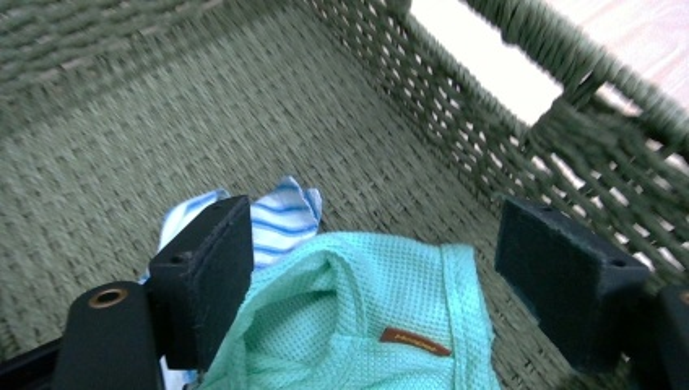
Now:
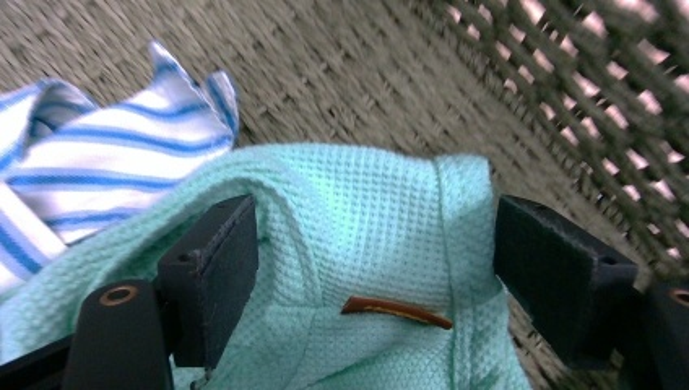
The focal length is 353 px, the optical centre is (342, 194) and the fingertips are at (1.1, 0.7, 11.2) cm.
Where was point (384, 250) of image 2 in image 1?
[408, 300]
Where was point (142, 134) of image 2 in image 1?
[265, 221]
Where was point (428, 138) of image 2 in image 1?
[438, 233]
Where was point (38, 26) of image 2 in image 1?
[202, 154]
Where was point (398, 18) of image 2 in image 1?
[420, 156]
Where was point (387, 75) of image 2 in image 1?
[412, 191]
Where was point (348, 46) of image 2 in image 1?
[387, 172]
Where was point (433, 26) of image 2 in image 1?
[442, 161]
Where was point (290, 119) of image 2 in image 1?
[349, 216]
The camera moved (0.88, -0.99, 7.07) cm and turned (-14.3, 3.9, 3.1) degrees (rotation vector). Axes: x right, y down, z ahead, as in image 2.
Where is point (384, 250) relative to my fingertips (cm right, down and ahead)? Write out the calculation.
In image 1: (408, 300)
Lens distortion: small
Without the rotation = (408, 300) rotated by (14.3, -3.9, -3.1) degrees = (384, 205)
Parallax in y = 205 − 250 = -45 px
Pixels from centre = 205 − 194 = 11 px
Depth = (focal length × move down − pixels from centre × move ahead) / parallax = (353 × (-0.99) − 11 × 7.07) / (-45) = (-349.47 − 77.77) / (-45) = -427.24 / (-45) = 9.5 cm
Right of the camera = (x − centre x) × depth / focal length = (384 − 342) × 9.5 / 353 = 1.1 cm
Down from the camera = (y − centre y) × depth / focal length = (250 − 194) × 9.5 / 353 = 1.5 cm
Offset = (right, down, depth) − fingertips = (1.1, 1.5, 9.5) − (1.1, 0.7, 11.2) = (0.0, 0.8, -1.7) cm
Between the fingers? yes
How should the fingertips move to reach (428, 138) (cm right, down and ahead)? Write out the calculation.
In image 1: (438, 233)
Lens distortion: small
Without the rotation = (438, 233) rotated by (14.3, -3.9, -3.1) degrees = (413, 140)
Parallax in x = 413 − 428 = -15 px
Pixels from centre = 413 − 342 = 71 px
Depth = (focal length × move right − pixels from centre × move ahead) / parallax = (353 × 0.88 − 71 × 7.07) / (-15) = (310.64 − 501.97) / (-15) = -191.33 / (-15) = 12.8 cm
Right of the camera = (x − centre x) × depth / focal length = (428 − 342) × 12.8 / 353 = 3.1 cm
Down from the camera = (y − centre y) × depth / focal length = (138 − 194) × 12.8 / 353 = -2.0 cm
Offset = (right, down, depth) − fingertips = (3.1, -2.0, 12.8) − (1.1, 0.7, 11.2) = (2.0, -2.7, 1.6) cm
Between the fingers? no
